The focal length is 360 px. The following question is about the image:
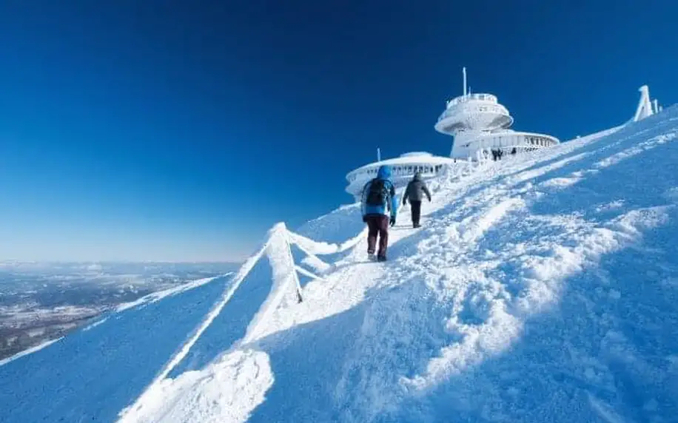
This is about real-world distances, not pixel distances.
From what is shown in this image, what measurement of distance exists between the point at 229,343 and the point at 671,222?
6369 millimetres

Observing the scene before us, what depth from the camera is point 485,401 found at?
3.01 metres

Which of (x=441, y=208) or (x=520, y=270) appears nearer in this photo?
(x=520, y=270)

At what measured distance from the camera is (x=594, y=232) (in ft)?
16.6

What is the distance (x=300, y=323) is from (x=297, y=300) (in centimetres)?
85

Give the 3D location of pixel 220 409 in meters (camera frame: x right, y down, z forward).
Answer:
(-1.21, 2.01, 3.70)

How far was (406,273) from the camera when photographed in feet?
19.8

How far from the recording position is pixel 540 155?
56.3ft

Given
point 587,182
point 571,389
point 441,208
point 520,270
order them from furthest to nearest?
1. point 441,208
2. point 587,182
3. point 520,270
4. point 571,389

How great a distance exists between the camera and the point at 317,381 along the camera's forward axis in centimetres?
397

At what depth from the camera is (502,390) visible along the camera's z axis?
308cm

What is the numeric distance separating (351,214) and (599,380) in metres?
14.5

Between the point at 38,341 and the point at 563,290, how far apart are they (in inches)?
3166

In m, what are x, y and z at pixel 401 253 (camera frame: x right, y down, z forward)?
(1.31, 0.88, 7.63)

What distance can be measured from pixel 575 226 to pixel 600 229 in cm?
59

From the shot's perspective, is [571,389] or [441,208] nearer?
[571,389]

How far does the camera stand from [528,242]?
568 centimetres

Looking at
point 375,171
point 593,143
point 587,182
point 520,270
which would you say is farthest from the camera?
point 375,171

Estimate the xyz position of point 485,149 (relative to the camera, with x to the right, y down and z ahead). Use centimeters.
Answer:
(1386, -586, 3447)

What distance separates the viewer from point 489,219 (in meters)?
7.64

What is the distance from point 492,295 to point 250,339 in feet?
10.2

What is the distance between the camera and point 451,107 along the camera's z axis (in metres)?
43.1

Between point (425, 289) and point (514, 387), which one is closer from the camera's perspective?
point (514, 387)
